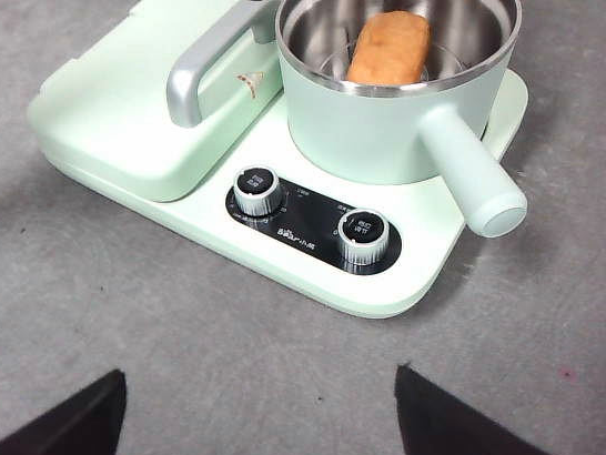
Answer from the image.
The horizontal offset in the image from the tool tip to the orange-brown potato near column 390, row 47 is 3 inches to the right.
In the left-right direction, the steamer near column 384, row 117 is displaced from the claw by 3 inches to the right.
The forward distance from the fingertips along the tool axis to the orange-brown potato near column 390, row 47 is 10 inches.
The forward distance from the fingertips along the tool axis to the steamer near column 384, row 117 is 9 inches.
Viewed through the wrist-mounted camera, the orange-brown potato near column 390, row 47 is displaced vertically from the gripper's boresight by 3 inches up.
For the jaws to point directly at the steamer near column 384, row 117, the camera frame direction is up.
